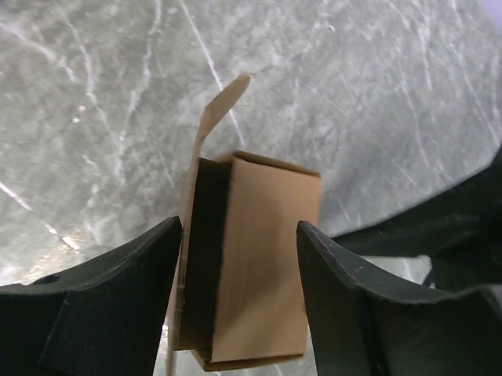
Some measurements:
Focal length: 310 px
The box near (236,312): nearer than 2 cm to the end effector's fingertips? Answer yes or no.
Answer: no
